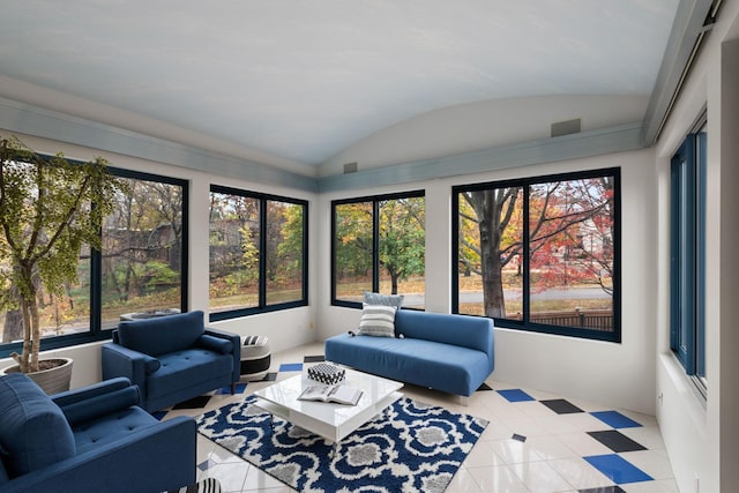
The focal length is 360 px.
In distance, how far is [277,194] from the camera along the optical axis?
16.6 ft

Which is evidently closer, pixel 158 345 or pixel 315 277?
pixel 158 345

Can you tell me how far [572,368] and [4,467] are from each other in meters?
3.95

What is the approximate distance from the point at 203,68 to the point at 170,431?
2.71 m

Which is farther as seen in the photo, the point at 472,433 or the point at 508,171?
the point at 508,171

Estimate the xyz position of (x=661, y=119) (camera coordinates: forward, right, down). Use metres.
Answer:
(2.49, 2.03, -0.89)

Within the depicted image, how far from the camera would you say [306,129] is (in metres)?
4.37

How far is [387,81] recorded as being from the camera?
3.47 metres

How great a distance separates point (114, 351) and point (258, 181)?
2.50 metres

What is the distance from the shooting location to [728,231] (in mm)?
1404

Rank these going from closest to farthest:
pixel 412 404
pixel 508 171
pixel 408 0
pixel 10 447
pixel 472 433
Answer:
pixel 10 447
pixel 408 0
pixel 472 433
pixel 412 404
pixel 508 171

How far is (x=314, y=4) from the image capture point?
2.31 meters

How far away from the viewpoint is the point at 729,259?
4.60 ft

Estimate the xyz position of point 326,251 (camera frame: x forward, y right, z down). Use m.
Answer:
(5.50, -0.67, 0.07)

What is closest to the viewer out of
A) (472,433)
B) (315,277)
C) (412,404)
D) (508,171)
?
(472,433)

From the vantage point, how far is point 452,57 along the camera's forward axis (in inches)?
118

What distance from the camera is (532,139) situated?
371 cm

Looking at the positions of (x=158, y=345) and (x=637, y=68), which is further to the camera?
(x=158, y=345)

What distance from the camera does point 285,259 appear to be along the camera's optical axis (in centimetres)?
524

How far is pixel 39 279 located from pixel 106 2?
233 cm

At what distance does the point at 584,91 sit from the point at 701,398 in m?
2.69

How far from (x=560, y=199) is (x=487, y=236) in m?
0.84

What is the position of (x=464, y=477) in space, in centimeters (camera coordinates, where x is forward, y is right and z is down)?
(221, 59, 143)
